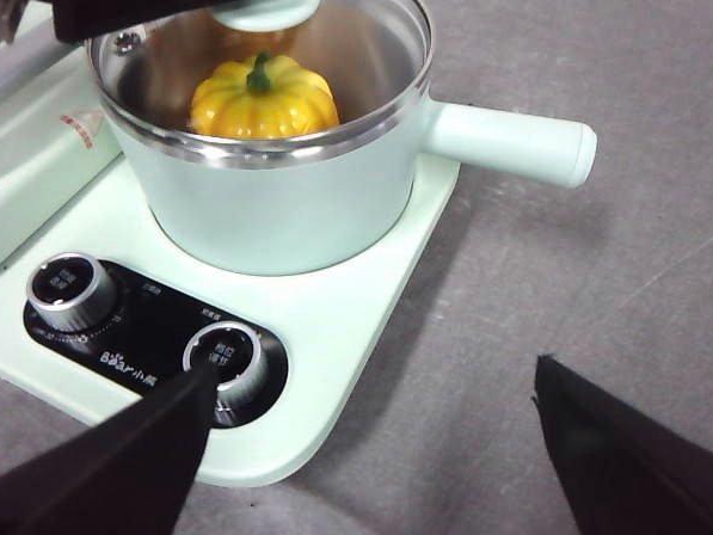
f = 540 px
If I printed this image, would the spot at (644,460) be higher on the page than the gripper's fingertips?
no
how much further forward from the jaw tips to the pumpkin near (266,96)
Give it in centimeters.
19.1
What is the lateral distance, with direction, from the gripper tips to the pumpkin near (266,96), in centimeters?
left: 5.8
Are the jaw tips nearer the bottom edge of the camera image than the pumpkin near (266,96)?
yes
